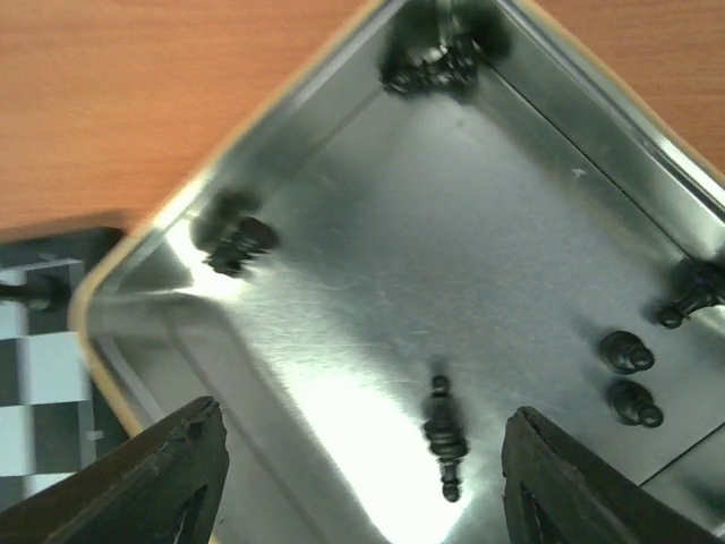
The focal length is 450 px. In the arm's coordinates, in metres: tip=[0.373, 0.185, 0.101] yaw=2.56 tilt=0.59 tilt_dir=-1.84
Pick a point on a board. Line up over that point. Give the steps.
Board: at (28, 374)
Spot straight below the gripper: (414, 364)
Gap right in the image: about -0.178 m
Gap up in the image: about -0.008 m
Image right, in the arm's axes = (cos(yaw), sin(yaw)) = (cos(2.56), sin(2.56)) = (-0.836, 0.549)
Image up, in the arm's axes = (-sin(yaw), cos(yaw)) = (-0.549, -0.836)
Move = gap right * image right + gap up * image up = -0.178 * (-0.836, 0.549) + (-0.008) * (-0.549, -0.836) = (0.153, -0.091) m
Target = tip + move = (0.373, 0.185) + (0.153, -0.091) = (0.526, 0.094) m
Length of the move = sqrt(0.153^2 + (-0.091)^2) = 0.178 m
Lined up before the move (within 0.02 m)? 0.178 >= 0.02, so no
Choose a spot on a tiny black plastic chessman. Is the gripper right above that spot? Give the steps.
Tiny black plastic chessman: at (444, 438)
Spot straight below the gripper: (414, 364)
Gap right in the image: about 0.013 m
Gap up in the image: about -0.026 m
Image right, in the arm's axes = (cos(yaw), sin(yaw)) = (cos(2.56), sin(2.56)) = (-0.836, 0.549)
Image up, in the arm's axes = (-sin(yaw), cos(yaw)) = (-0.549, -0.836)
Move = gap right * image right + gap up * image up = 0.013 * (-0.836, 0.549) + (-0.026) * (-0.549, -0.836) = (0.003, 0.029) m
Target = tip + move = (0.373, 0.185) + (0.003, 0.029) = (0.376, 0.214) m
Length of the move = sqrt(0.003^2 + 0.029^2) = 0.029 m
Lined up (within 0.02 m)? 0.029 >= 0.02, so no
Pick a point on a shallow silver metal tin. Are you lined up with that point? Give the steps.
Shallow silver metal tin: at (374, 261)
Spot straight below the gripper: (414, 364)
Gap right in the image: about -0.016 m
Gap up in the image: about 0.043 m
Image right, in the arm's axes = (cos(yaw), sin(yaw)) = (cos(2.56), sin(2.56)) = (-0.836, 0.549)
Image up, in the arm's axes = (-sin(yaw), cos(yaw)) = (-0.549, -0.836)
Move = gap right * image right + gap up * image up = -0.016 * (-0.836, 0.549) + 0.043 * (-0.549, -0.836) = (-0.010, -0.045) m
Target = tip + move = (0.373, 0.185) + (-0.010, -0.045) = (0.363, 0.140) m
Length of the move = sqrt((-0.010)^2 + (-0.045)^2) = 0.046 m
Lined up (within 0.02 m)? 0.046 >= 0.02, so no
